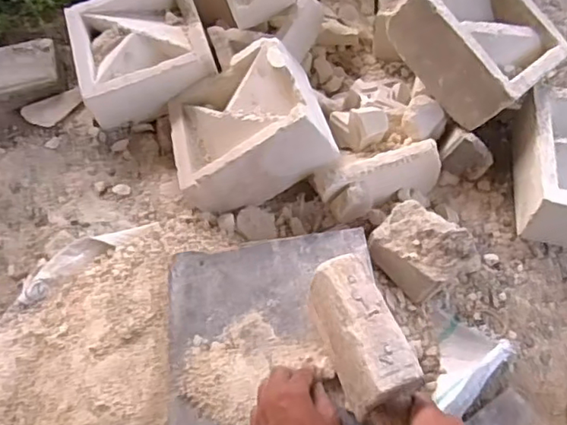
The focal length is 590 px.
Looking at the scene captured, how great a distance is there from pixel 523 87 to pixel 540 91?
4.2cm

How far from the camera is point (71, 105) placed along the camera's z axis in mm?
947

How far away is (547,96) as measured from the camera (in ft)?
2.637

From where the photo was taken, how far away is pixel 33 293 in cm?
76.2

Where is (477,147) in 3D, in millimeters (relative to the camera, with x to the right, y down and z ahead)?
(272, -91, 818)

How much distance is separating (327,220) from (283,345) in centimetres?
21.4

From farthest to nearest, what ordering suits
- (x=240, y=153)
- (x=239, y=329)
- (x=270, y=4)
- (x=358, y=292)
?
(x=270, y=4)
(x=240, y=153)
(x=239, y=329)
(x=358, y=292)

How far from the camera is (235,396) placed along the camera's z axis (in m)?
0.638

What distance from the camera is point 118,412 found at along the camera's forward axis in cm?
63.3

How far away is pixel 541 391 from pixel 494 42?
0.459 m

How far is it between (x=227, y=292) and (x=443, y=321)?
27.2 centimetres

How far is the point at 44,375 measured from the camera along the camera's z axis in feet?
2.242

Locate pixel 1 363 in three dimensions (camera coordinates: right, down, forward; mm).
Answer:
(-328, 173, 703)

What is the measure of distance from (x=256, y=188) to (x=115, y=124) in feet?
0.900

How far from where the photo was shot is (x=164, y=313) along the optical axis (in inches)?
27.84

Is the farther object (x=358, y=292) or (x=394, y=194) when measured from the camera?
(x=394, y=194)

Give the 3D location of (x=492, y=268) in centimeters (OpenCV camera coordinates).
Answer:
(27.9, 7.4, 79.3)

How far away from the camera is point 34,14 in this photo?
105.9 cm

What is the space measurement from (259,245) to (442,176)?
0.306 m

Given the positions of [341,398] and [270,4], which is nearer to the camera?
[341,398]

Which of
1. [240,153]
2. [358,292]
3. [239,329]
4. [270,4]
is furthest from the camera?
[270,4]

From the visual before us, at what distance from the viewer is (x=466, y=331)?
733mm
